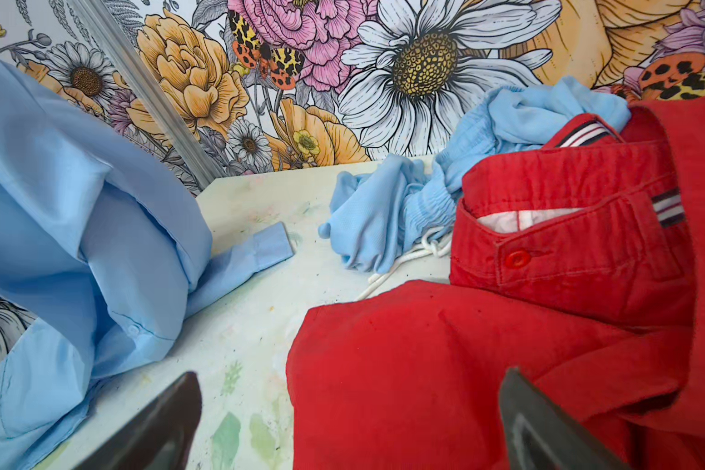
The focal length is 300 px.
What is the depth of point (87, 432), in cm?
35.6
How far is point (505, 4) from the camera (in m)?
0.376
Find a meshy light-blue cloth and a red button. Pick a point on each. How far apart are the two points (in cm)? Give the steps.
Meshy light-blue cloth: pixel (386, 205), depth ≈ 34.5 cm
Red button: pixel (517, 260), depth ≈ 20.5 cm
Gap across the image ≈ 8.0 cm
Depth gap = 34.5 - 20.5 = 14.0 cm
Distance = √(gap across the image² + depth gap²) = √(8.0² + 14.0²) = 16.1 cm
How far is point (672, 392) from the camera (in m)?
0.136
